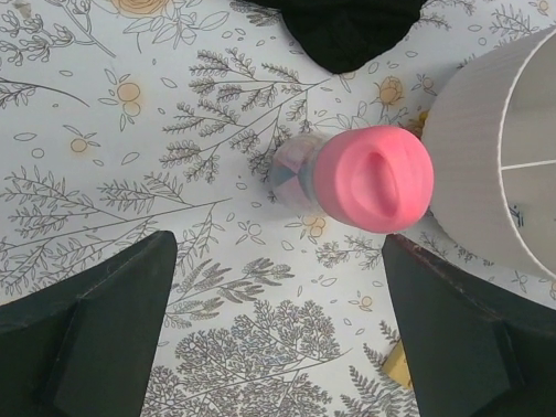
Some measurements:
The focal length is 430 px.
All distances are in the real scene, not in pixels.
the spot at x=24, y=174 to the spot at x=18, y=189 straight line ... 0.9 centimetres
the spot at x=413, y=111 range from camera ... 29.8 centimetres
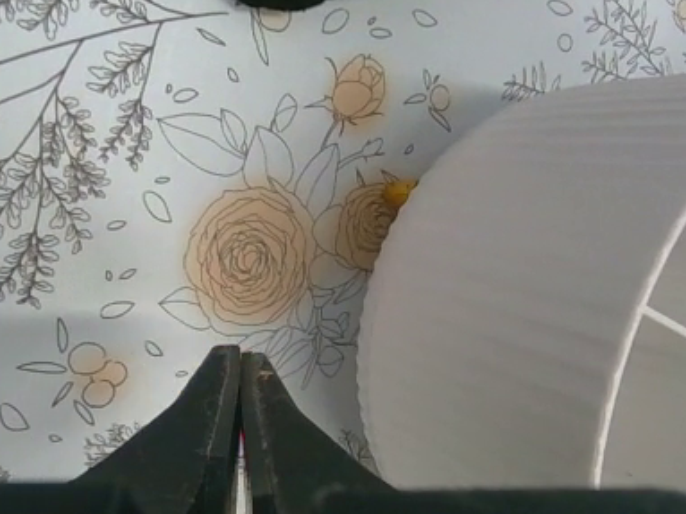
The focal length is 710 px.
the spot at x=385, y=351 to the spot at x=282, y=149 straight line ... 6.0 centimetres
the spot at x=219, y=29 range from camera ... 17.5 centimetres
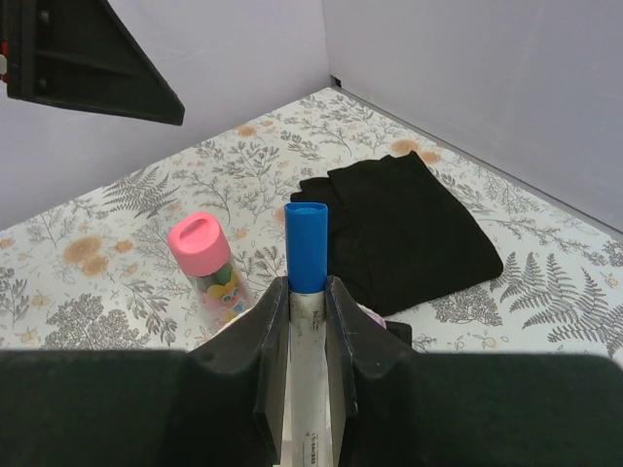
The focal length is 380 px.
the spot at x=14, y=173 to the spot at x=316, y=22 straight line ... 53.5 centimetres
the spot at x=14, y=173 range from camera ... 53.0 centimetres
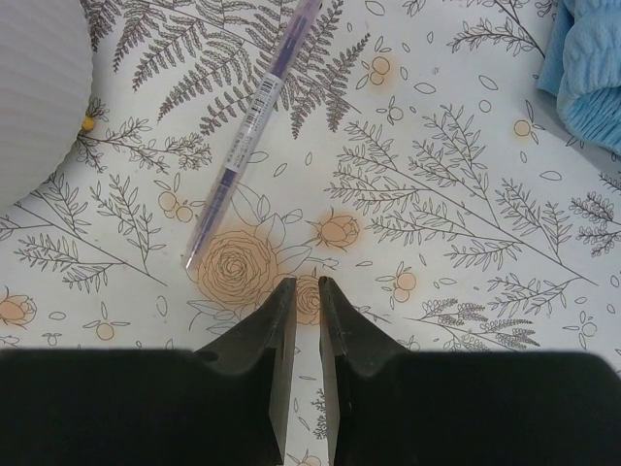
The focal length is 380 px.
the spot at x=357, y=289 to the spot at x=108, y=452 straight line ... 17.5 centimetres
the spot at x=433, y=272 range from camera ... 20.0 centimetres
